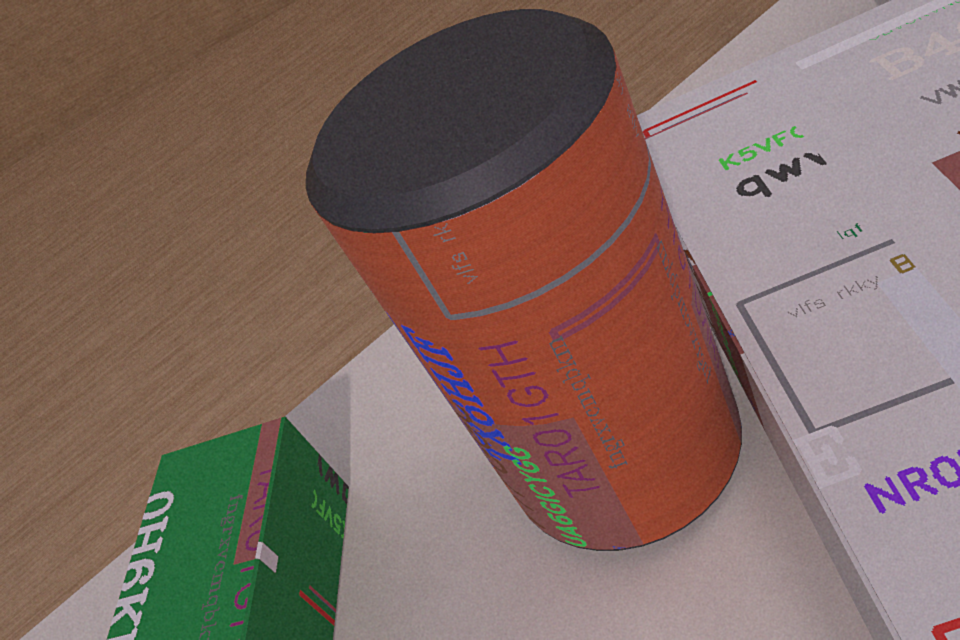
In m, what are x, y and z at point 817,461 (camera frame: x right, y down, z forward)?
(0.071, 0.030, 0.186)

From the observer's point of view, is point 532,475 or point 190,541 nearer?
point 532,475

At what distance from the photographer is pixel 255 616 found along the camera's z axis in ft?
0.70

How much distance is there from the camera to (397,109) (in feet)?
0.57

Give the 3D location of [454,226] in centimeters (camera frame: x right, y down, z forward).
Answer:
(-0.4, -1.6, 15.2)

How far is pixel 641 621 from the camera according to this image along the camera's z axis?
0.700 feet

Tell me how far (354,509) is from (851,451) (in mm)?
152

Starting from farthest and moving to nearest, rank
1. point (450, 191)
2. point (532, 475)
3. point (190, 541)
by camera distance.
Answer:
point (190, 541) → point (532, 475) → point (450, 191)

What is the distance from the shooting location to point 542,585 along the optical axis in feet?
0.76

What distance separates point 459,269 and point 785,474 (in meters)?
0.12

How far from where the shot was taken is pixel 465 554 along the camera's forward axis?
247mm

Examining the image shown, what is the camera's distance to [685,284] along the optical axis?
19.2cm

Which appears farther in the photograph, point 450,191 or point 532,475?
point 532,475

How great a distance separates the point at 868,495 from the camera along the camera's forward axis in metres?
0.18

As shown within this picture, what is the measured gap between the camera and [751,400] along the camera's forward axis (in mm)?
236

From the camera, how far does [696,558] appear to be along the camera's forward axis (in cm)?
21.9

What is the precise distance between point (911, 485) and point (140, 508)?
1669 mm

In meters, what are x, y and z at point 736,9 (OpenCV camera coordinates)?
(0.577, -0.698, 1.987)

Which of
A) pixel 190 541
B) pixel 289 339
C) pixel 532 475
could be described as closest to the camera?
pixel 532 475

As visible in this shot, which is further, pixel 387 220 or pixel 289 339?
pixel 289 339

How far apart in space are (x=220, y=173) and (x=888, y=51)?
95.12 inches

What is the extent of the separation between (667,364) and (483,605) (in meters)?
0.09
